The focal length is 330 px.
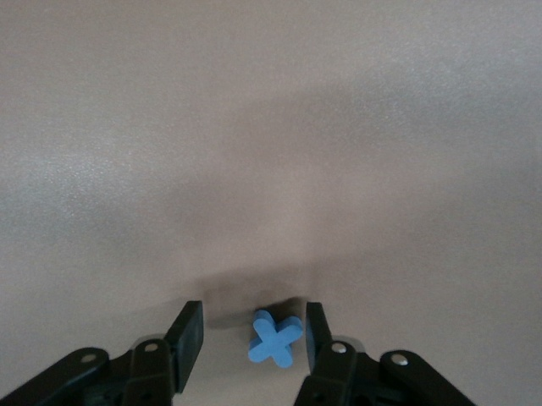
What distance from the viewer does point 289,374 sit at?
170 mm

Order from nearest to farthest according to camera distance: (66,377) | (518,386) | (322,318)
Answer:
(66,377) → (322,318) → (518,386)

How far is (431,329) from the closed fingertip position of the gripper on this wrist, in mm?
91

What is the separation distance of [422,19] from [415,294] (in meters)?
0.126

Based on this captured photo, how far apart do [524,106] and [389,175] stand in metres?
0.067

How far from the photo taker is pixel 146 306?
0.162m

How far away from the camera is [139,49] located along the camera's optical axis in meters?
0.140

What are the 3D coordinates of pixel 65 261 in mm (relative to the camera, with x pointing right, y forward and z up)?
(-101, 158, -27)

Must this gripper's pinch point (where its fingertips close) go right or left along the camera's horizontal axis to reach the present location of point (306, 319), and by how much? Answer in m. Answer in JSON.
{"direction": "right", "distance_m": 0.026}

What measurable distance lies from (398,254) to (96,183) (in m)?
0.147

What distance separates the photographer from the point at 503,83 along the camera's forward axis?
14.4 cm

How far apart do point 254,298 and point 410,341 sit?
0.273ft

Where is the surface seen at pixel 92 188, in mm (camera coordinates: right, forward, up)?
(-84, 151, 9)

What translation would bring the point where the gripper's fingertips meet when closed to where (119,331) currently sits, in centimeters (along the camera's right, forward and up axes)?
(-6.7, 0.0, -0.1)

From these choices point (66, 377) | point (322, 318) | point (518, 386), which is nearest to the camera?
point (66, 377)

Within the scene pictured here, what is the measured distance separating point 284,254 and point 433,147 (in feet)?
0.278

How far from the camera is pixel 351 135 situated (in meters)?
0.148

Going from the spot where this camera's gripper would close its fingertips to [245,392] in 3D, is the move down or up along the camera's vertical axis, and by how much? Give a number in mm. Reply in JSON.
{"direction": "down", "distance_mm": 36}

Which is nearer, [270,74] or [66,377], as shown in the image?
[66,377]

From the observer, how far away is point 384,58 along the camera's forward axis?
142mm

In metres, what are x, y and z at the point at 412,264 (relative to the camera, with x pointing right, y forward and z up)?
(0.068, 0.159, -0.028)

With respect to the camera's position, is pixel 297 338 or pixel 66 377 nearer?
pixel 66 377

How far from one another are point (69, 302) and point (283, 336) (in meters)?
0.107

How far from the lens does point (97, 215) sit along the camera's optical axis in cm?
15.4

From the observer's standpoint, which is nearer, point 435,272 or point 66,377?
point 66,377

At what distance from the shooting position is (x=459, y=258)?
0.522 feet

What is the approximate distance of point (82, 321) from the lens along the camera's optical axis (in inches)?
6.43
